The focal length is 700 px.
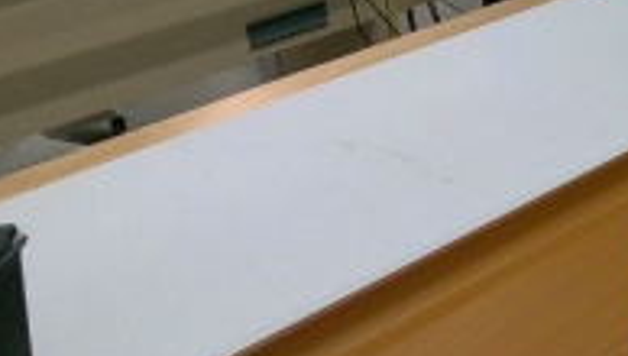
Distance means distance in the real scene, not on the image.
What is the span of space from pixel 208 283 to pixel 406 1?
5.026ft

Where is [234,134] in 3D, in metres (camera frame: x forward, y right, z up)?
(0.422, -0.048, 0.026)

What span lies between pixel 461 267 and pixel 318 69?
330 millimetres

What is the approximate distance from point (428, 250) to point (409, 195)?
0.047m

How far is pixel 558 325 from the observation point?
226 millimetres

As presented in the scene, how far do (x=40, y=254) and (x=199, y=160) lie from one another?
107 mm

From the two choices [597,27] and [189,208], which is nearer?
[189,208]

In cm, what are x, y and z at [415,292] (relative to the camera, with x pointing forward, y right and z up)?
(24.6, 3.5, -4.0)

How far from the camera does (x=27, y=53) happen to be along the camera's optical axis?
131.5 centimetres

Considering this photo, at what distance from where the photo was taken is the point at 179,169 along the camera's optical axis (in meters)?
0.385

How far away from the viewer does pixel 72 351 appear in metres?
0.251

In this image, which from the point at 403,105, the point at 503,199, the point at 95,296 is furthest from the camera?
the point at 403,105

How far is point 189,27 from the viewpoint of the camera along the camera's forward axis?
1.478m

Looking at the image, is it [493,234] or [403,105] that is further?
[403,105]

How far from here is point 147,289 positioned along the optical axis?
0.282 m

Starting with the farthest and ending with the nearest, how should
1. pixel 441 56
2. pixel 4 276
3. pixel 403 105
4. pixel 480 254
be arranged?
1. pixel 441 56
2. pixel 403 105
3. pixel 480 254
4. pixel 4 276

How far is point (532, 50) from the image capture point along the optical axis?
0.475m

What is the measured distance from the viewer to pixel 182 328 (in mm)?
255

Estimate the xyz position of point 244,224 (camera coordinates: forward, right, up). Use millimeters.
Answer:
(319, -32, -22)

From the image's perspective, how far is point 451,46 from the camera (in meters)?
0.507

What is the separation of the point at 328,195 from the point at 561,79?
0.569 ft

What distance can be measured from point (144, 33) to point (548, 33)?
1077mm
